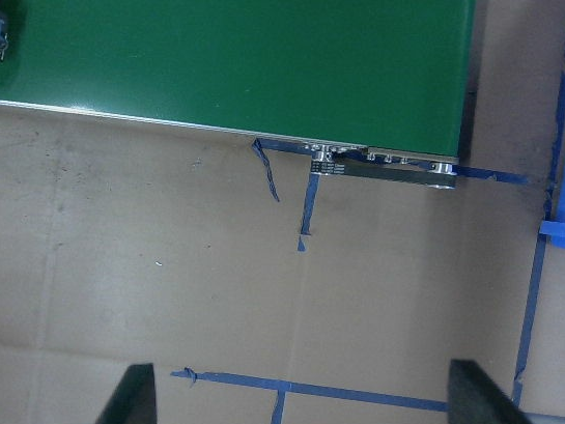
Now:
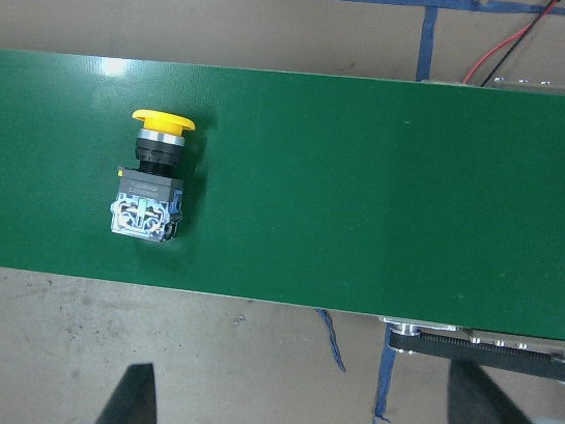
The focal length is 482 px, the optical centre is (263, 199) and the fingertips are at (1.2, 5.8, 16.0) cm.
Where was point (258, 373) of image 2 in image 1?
[211, 204]
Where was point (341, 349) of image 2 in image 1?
[276, 185]
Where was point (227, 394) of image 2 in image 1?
[186, 221]
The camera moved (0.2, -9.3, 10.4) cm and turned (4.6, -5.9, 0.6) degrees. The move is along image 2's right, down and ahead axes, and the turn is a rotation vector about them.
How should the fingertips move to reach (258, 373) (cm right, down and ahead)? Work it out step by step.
Match in image 1: (211, 204)
Lens distortion: small
Corrected for the turn = (211, 204) rotated by (-4.6, 5.9, -0.6) degrees = (261, 243)
Parallax in y = 243 − 373 = -130 px
Pixels from centre = 243 − 199 = 44 px
Depth = (focal length × move down − pixels from centre × move ahead) / parallax = (482 × (-9.3) − 44 × 10.4) / (-130) = (-4482.6 − 457.6) / (-130) = -4940.2 / (-130) = 38.0 cm
Right of the camera = (x − centre x) × depth / focal length = (258 − 263) × 38.0 / 482 = -0.4 cm
Down from the camera = (y − centre y) × depth / focal length = (373 − 199) × 38.0 / 482 = 13.7 cm
From the fingertips = (right, down, depth) − fingertips = (-0.4, 13.7, 38.0) − (1.2, 5.8, 16.0) = (-1.6, 7.9, 22.0) cm
Between the fingers? no
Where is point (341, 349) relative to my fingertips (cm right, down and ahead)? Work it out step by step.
Match in image 1: (276, 185)
Lens distortion: small
Corrected for the turn = (276, 185) rotated by (-4.6, 5.9, -0.6) degrees = (326, 223)
Parallax in y = 223 − 349 = -126 px
Pixels from centre = 223 − 199 = 24 px
Depth = (focal length × move down − pixels from centre × move ahead) / parallax = (482 × (-9.3) − 24 × 10.4) / (-126) = (-4482.6 − 249.6) / (-126) = -4732.2 / (-126) = 37.6 cm
Right of the camera = (x − centre x) × depth / focal length = (341 − 263) × 37.6 / 482 = 6.1 cm
Down from the camera = (y − centre y) × depth / focal length = (349 − 199) × 37.6 / 482 = 11.7 cm
From the fingertips = (right, down, depth) − fingertips = (6.1, 11.7, 37.6) − (1.2, 5.8, 16.0) = (4.9, 5.9, 21.6) cm
Between the fingers? no
